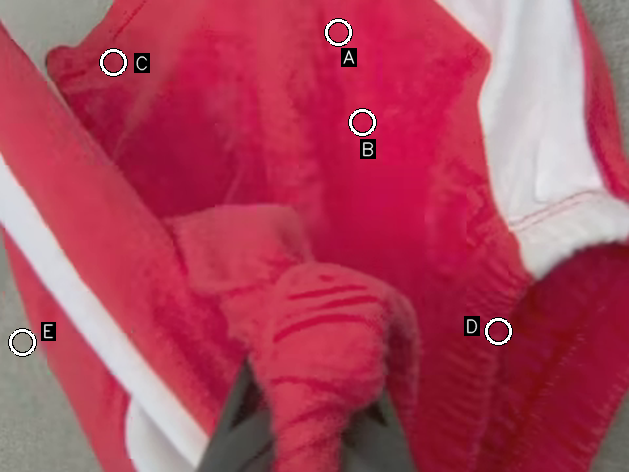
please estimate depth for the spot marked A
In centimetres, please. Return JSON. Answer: {"estimate_cm": 20}
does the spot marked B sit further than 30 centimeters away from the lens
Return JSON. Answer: {"estimate": false}
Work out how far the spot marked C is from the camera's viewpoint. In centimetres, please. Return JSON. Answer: {"estimate_cm": 27}
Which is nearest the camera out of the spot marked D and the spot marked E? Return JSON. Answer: {"estimate": "spot marked D"}
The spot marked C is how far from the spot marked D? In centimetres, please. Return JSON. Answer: {"estimate_cm": 20}
